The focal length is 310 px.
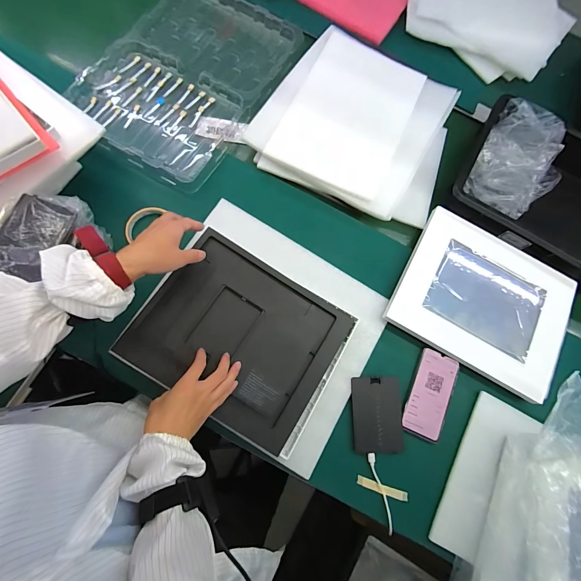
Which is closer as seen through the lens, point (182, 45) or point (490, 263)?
point (490, 263)

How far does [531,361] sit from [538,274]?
0.545ft

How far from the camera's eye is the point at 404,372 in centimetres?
54.7

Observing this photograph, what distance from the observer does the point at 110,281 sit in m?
0.352

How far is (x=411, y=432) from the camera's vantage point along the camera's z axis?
52.5 centimetres

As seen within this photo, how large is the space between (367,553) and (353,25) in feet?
4.484

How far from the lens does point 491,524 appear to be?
451mm

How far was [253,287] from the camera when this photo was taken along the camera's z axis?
1.728ft

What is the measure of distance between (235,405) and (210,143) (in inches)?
19.66

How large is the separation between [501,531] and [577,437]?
0.179 metres

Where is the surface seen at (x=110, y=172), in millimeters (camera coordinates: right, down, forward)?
(-337, -221, 587)

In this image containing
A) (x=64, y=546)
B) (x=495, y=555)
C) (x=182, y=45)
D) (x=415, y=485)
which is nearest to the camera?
(x=64, y=546)

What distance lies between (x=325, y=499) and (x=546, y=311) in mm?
1017

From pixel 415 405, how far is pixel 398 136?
52.3cm

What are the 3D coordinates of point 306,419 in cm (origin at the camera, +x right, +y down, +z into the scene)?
(2.6, 20.5, 49.7)

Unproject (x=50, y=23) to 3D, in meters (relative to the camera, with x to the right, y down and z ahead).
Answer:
(-0.594, -0.662, 0.777)

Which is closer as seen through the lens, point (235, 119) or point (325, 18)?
point (235, 119)

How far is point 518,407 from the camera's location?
1.801 feet

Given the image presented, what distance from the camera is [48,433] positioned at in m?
0.291

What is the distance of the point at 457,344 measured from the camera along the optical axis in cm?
54.1

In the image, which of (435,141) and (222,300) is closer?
(222,300)

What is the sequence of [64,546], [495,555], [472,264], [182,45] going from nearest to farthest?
1. [64,546]
2. [495,555]
3. [472,264]
4. [182,45]

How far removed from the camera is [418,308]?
1.824 feet
